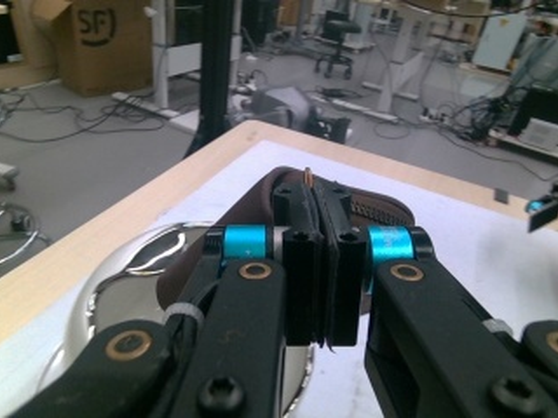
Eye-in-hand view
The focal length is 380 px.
Query: Give the depth of the point at (14, 176) relative to the camera. Give it in meters.
Result: 1.4 meters
Query: From the camera, how far is the point at (117, 199) (meters)?
Result: 1.5 meters
Query: In this picture, how far from the camera is the point at (490, 169) (meters)?
Result: 2.2 meters
Query: Please report the distance between the lens and the point at (534, 129). Give it in meters.
Result: 2.5 meters
Query: checking depth order, the point at (335, 119) or the point at (419, 180) nearer the camera?
Result: the point at (419, 180)
Query: If I'm looking through this camera, how far away is the point at (98, 56) (meters)?
Result: 2.2 meters
Query: In the actual world, the point at (534, 129) is how far from the point at (117, 199) (meters)?
Result: 2.6 meters
